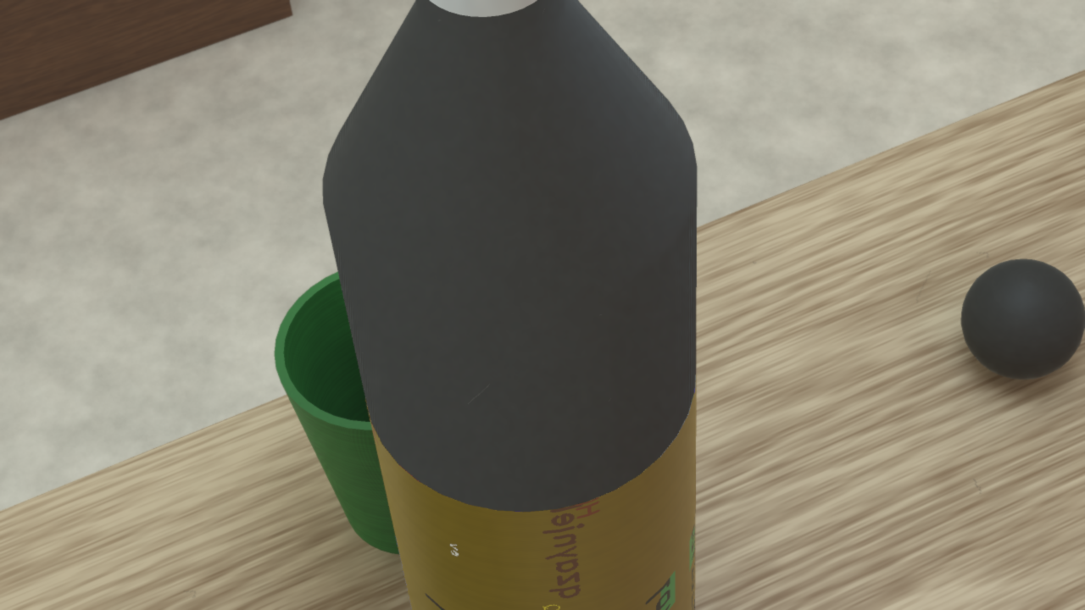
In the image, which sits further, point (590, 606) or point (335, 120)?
point (335, 120)

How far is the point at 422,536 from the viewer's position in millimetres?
515

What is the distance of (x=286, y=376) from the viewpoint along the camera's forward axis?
59.9 cm

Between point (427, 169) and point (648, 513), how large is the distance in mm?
135

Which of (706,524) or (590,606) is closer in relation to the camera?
(590,606)

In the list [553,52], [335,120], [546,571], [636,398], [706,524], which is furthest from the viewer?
[335,120]

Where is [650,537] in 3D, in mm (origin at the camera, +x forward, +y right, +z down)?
(515, 29, 62)

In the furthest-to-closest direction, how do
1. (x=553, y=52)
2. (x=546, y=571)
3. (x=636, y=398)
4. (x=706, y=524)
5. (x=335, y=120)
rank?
(x=335, y=120)
(x=706, y=524)
(x=546, y=571)
(x=636, y=398)
(x=553, y=52)

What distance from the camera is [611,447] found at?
1.544ft

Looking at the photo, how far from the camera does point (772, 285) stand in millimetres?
724

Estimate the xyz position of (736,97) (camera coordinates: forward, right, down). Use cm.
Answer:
(208.9, 21.1, -22.6)

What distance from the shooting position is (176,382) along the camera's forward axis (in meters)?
1.886

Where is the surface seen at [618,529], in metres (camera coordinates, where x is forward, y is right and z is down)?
(0.499, 0.020, 0.058)

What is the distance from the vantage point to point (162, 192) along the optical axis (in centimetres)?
204.9

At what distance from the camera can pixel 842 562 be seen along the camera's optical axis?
0.647 m

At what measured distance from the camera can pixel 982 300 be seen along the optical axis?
66.9cm

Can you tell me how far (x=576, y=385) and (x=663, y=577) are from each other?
11.1cm

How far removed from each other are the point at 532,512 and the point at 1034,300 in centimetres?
25.2

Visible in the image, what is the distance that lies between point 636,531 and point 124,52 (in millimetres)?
1738

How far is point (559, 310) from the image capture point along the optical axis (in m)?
0.423

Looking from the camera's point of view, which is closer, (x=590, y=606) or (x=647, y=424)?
(x=647, y=424)

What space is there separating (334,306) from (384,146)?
21.3 cm

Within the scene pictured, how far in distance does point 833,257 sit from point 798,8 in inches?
58.52
